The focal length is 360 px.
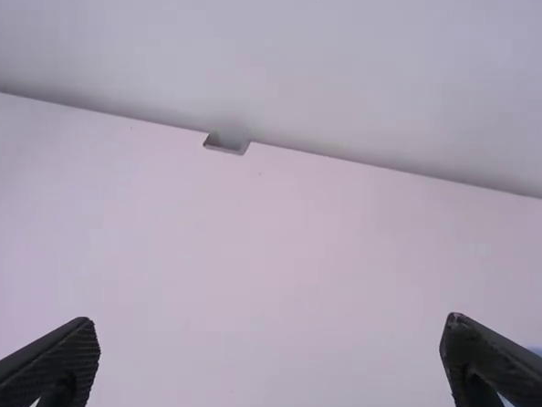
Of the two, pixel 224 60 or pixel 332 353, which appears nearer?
pixel 332 353

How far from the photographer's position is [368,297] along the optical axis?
0.369 m

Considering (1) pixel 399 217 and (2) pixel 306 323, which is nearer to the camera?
(2) pixel 306 323

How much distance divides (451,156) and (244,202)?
0.272 m

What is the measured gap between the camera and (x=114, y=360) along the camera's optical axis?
1.093 feet

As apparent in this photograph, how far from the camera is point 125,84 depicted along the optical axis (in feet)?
1.788

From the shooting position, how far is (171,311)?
363 millimetres

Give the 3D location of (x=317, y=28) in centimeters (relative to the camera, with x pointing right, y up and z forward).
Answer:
(5.2, 19.2, 39.3)

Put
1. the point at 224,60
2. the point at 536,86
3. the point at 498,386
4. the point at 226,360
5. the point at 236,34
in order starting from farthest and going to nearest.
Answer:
the point at 224,60
the point at 236,34
the point at 536,86
the point at 226,360
the point at 498,386

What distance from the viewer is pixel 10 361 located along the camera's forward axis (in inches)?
2.68

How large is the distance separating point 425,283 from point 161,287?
28.0 centimetres

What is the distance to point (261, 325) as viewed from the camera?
353mm

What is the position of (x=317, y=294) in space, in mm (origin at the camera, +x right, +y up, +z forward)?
(48, -94, 372)

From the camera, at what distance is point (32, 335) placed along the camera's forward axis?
1.142 feet

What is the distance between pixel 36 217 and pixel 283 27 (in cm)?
37.8

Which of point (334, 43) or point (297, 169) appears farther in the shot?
point (297, 169)

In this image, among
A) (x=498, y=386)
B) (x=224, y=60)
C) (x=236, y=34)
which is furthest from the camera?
(x=224, y=60)

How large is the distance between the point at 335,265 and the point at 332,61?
0.768 ft

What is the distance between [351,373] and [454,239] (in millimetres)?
199

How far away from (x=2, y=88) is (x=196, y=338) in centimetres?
62.1

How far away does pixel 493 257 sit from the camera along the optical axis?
1.295 ft

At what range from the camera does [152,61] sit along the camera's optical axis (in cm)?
49.6

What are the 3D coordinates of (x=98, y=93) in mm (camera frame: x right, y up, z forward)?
(-283, 180, 577)
